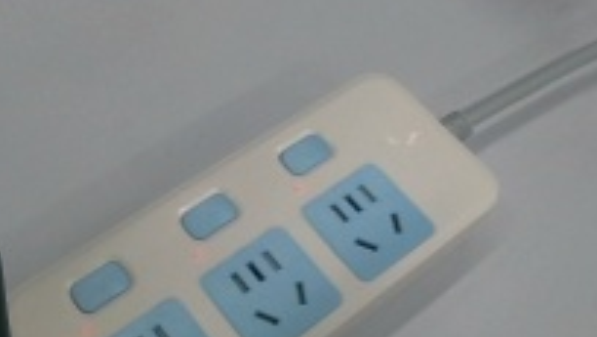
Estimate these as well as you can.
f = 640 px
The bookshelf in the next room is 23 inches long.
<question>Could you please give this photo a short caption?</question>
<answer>White power strip with blue sockets</answer>
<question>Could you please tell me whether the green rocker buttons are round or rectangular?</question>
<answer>They're blue, and roughly rectangular.</answer>
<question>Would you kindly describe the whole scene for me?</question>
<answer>A white power strip with light blue sockets and matching switches lies diagonally on a plain grey surface. A grey cord leaves its upper right end, and the other end runs out of view at the lower left. The picture is slightly blurry.</answer>
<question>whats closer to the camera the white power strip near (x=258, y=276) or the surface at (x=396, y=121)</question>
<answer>the white power strip near (x=258, y=276)</answer>
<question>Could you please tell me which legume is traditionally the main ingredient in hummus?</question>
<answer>Chickpeas</answer>
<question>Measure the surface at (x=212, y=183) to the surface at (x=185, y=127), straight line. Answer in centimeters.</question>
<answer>5.6 centimetres</answer>
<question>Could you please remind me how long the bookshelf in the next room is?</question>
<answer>The bookshelf in the next room is 23 inches long.</answer>
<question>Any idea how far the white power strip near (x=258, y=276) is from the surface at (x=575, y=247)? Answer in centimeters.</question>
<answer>13.5 centimetres</answer>
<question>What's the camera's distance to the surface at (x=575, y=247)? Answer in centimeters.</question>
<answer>25.7 centimetres</answer>
